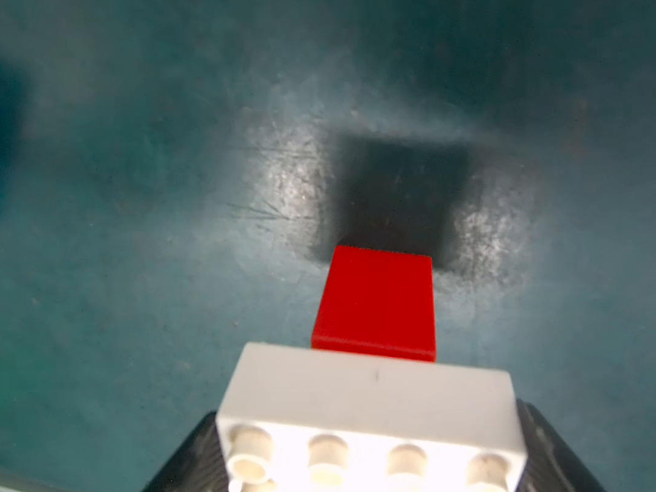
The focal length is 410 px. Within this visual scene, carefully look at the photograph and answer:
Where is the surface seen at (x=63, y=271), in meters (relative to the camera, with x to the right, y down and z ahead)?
(-0.101, 0.008, 0.166)

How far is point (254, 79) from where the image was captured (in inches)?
4.51

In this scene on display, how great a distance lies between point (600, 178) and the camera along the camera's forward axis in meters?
0.113

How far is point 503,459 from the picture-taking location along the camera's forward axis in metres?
0.084

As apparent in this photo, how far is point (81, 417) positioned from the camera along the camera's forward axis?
215mm

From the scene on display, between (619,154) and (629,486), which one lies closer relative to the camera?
(619,154)

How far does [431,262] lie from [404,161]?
0.033 meters

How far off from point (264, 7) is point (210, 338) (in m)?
0.119

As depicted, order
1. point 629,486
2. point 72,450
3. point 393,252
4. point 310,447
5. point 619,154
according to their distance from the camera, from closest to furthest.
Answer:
point 310,447 < point 619,154 < point 393,252 < point 629,486 < point 72,450

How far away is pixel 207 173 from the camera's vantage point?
0.133m

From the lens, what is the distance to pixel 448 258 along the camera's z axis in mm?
135

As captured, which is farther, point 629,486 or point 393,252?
point 629,486

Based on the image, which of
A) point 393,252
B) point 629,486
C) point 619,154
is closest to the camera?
point 619,154

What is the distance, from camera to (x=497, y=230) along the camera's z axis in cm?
12.7

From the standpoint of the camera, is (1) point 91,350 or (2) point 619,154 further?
(1) point 91,350

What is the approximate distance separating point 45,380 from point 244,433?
0.163 metres

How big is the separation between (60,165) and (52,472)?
7.30 inches

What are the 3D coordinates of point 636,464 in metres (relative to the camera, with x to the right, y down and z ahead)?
(0.130, 0.085, 0.174)

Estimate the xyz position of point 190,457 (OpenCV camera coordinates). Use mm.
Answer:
(-26, 37, 85)

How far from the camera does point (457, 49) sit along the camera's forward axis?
10.1 centimetres

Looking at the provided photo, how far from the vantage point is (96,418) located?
214 mm

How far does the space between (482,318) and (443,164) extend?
0.190 ft

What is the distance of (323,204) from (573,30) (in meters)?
0.082
